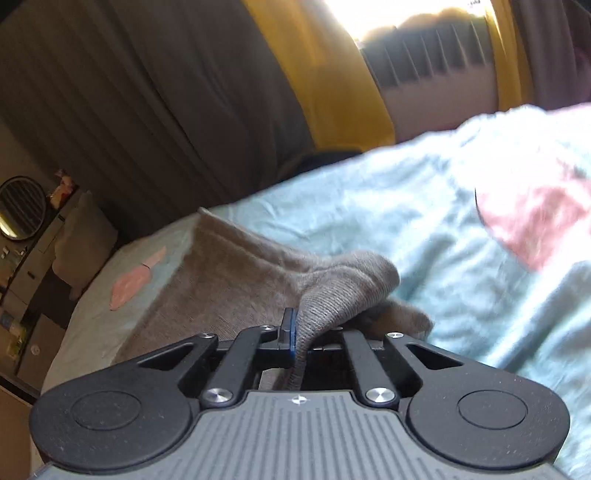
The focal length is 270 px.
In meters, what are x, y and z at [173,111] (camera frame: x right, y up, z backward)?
(-0.486, 0.548, -0.903)

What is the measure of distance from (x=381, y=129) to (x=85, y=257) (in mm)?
1454

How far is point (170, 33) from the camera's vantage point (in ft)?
2.188

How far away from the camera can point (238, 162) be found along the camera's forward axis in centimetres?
105.9

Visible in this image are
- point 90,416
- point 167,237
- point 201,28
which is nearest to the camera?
point 90,416

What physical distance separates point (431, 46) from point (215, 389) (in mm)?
997

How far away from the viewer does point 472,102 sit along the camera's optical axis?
0.708 metres

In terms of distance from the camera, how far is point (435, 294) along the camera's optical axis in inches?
5.83

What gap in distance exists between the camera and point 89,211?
110.6 cm

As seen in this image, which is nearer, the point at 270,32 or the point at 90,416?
the point at 90,416

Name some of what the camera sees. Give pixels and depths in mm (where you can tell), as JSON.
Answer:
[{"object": "pants", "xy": [229, 292]}, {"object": "bedspread", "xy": [424, 229], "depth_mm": 181}, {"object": "yellow curtain", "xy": [325, 74], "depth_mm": 782}]

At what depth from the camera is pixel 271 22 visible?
2.133 ft

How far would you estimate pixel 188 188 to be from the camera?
1.184 metres

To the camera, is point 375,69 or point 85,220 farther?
point 85,220

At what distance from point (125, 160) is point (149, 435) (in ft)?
4.757

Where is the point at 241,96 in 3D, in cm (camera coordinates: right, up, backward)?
(-19.8, 55.3, -86.4)

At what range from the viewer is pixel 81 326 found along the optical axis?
17.26 inches

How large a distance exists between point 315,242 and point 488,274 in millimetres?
145
